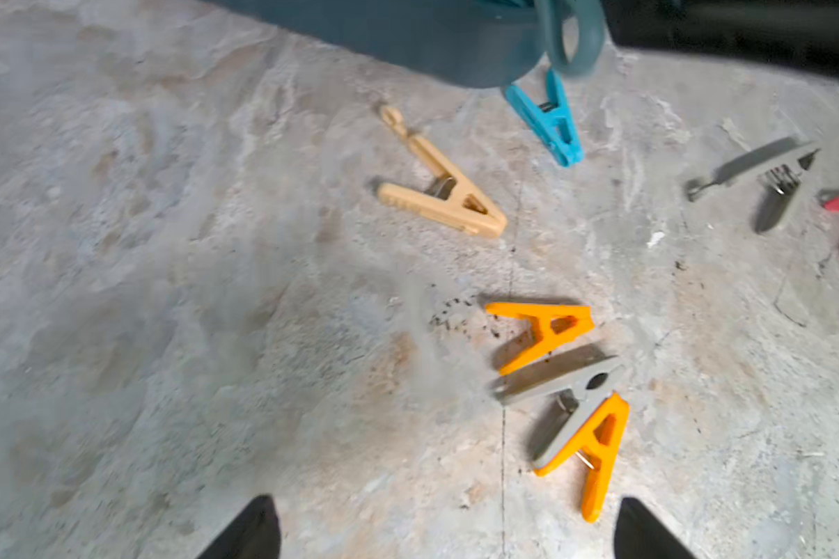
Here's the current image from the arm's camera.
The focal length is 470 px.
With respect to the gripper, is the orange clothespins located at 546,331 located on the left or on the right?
right
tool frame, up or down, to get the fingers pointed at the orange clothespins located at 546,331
Down
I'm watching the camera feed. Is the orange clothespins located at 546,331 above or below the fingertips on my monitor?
Above
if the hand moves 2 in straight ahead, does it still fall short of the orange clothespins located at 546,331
Yep
